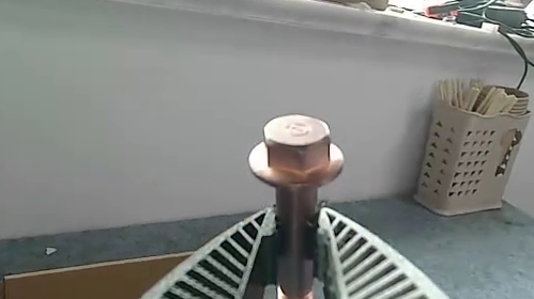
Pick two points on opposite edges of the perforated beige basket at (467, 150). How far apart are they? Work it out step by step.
Physical size: about 13.6 cm
Edge pixels: (425, 150), (510, 169)
Apparent size = sqrt((510 - 425)^2 + (169 - 150)^2) = 87 px
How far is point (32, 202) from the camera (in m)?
0.47
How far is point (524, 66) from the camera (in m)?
0.74
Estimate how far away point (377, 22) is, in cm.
55.6
